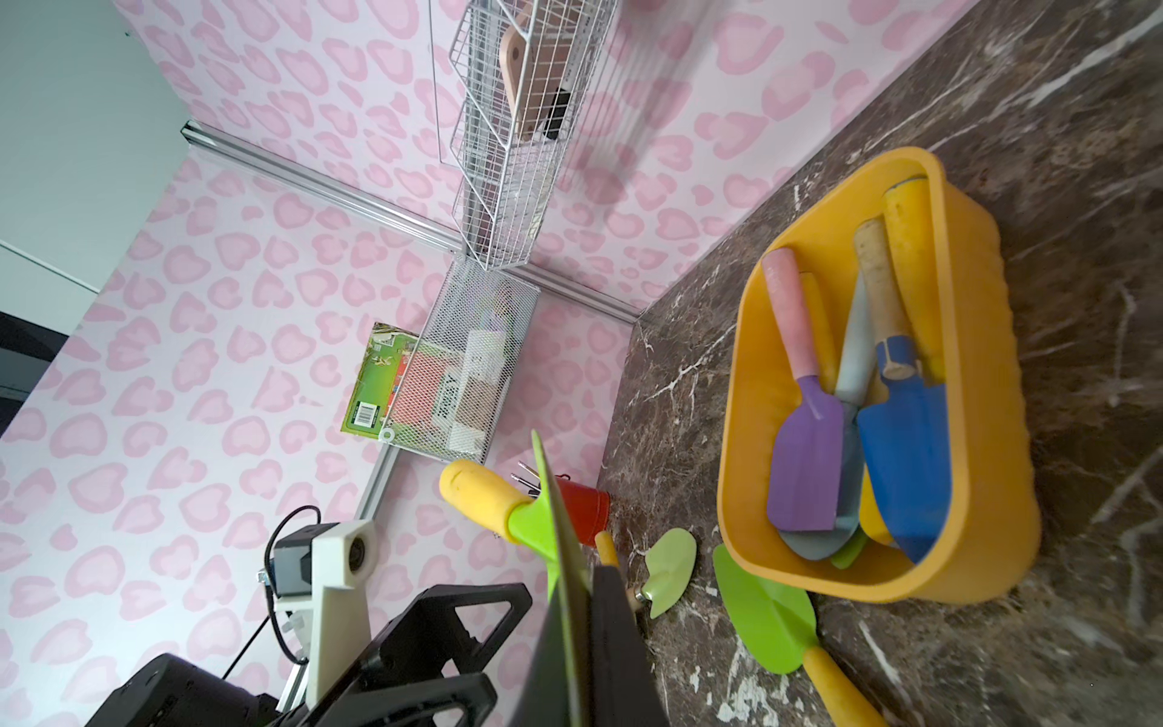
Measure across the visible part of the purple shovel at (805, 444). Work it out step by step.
True size ~ 16.5 cm
Opposite edges: (801, 287), (808, 530)
Size in pixels = sqrt((808 - 801)**2 + (530 - 287)**2) = 243 px
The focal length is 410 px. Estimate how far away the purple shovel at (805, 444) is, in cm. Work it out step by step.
Depth = focal length * true size / size in pixels = 410 * 16.5 / 243 = 27.8 cm
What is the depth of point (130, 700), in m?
0.195
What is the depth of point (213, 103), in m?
0.730
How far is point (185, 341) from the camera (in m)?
0.722
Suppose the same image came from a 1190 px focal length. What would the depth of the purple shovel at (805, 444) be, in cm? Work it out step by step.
Depth = focal length * true size / size in pixels = 1190 * 16.5 / 243 = 80.8 cm
